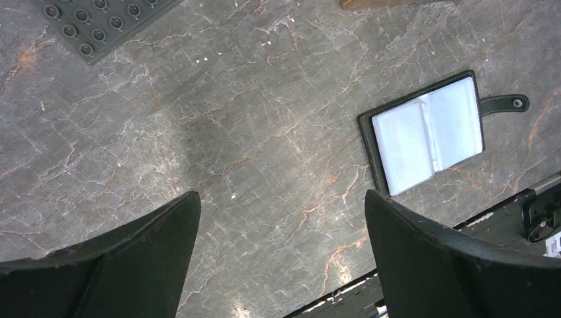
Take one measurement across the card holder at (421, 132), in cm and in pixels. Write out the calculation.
Actual size ≈ 19.2 cm
Edge pixels: (368, 158), (520, 94)
Apparent size = sqrt((520 - 368)^2 + (158 - 94)^2) = 165 px
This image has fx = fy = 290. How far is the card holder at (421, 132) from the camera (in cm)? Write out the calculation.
Depth = focal length * actual size / apparent size = 290 * 19.2 / 165 = 33.7 cm
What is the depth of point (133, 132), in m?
0.25
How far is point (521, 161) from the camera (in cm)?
38.8
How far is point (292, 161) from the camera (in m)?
0.30
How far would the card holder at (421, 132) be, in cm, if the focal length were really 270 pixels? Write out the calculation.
Depth = focal length * actual size / apparent size = 270 * 19.2 / 165 = 31.4 cm
